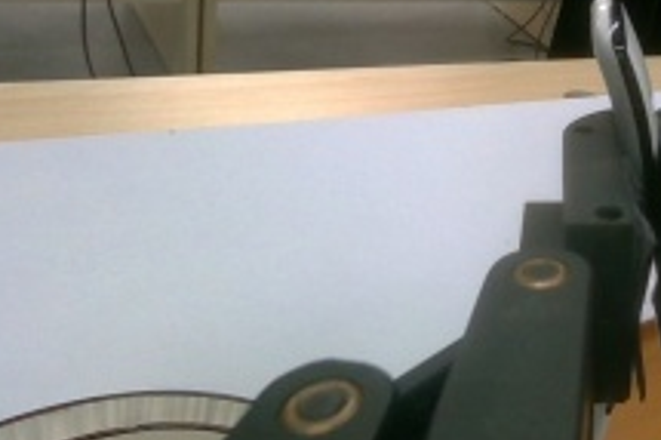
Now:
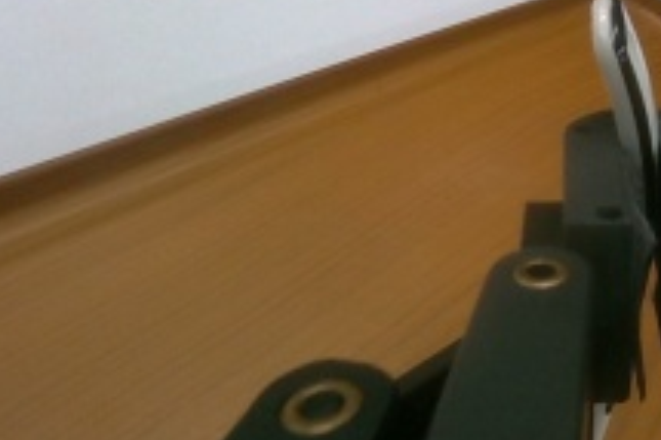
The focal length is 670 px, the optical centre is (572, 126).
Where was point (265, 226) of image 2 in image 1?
[622, 434]
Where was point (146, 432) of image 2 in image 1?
out of view
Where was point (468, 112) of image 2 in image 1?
out of view
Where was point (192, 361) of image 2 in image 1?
out of view
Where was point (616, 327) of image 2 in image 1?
on the gripper
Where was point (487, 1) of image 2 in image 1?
out of view
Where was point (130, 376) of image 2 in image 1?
out of view
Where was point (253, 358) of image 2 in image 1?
out of view
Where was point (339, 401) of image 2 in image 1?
on the gripper
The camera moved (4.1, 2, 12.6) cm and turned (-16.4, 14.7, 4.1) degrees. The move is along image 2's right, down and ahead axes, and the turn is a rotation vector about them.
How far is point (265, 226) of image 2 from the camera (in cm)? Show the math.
In image 1: (622, 434)
Lens distortion: small
Without the rotation = (622, 434) rotated by (16.4, -14.7, -4.1) degrees = (465, 227)
Shift in x = 465 − 265 = 200 px
Pixels from centre = 465 − 572 = -107 px
Depth = (focal length × move right − pixels from centre × move ahead) ÷ shift = (670 × 4.1 − (-107) × 12.6) ÷ 200 = (2747 − (-1348.2)) ÷ 200 = 4095.2 ÷ 200 = 20.5 cm
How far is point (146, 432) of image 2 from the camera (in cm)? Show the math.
In image 1: out of view, so can't triangulate
Estimated depth ≈ 15.3 cm
